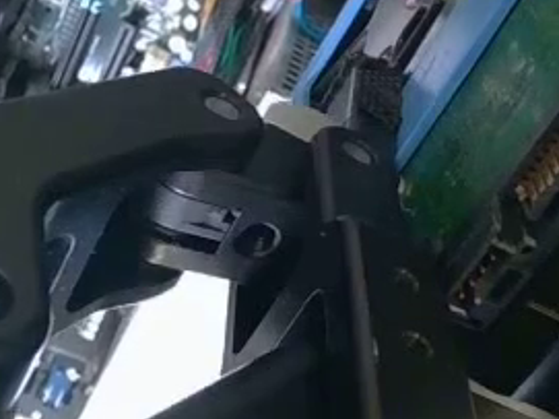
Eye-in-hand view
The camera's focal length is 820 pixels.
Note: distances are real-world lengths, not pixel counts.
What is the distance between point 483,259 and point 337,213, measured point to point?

0.9 inches.

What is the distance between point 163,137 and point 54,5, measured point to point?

14.7 inches.

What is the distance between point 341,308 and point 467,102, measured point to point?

2.0 inches.

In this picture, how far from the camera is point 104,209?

3.9 inches.

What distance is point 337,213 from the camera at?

3.8 inches.

